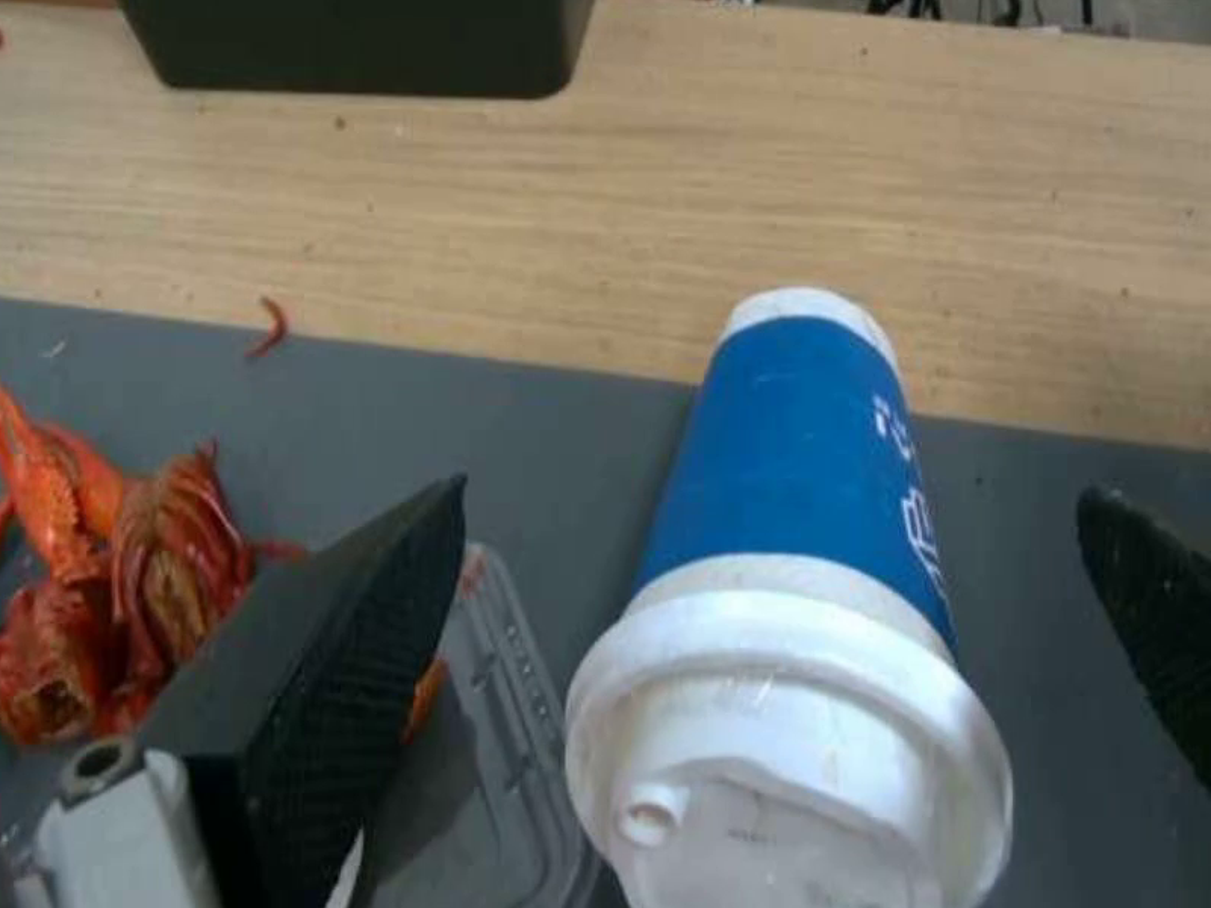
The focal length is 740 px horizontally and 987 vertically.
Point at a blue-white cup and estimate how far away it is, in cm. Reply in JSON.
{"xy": [792, 774], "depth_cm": 13.1}
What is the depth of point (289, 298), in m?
0.328
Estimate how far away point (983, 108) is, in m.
0.402
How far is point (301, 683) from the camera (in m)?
0.078
